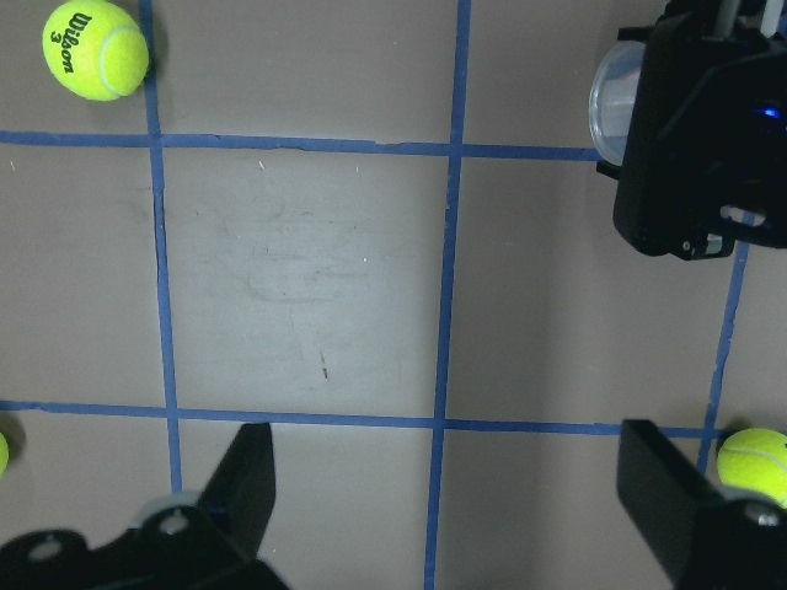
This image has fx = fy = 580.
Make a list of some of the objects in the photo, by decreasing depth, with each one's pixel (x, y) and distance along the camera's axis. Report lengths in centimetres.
yellow tennis ball: [754, 459], 46.3 cm
yellow tennis ball: [94, 48], 38.7 cm

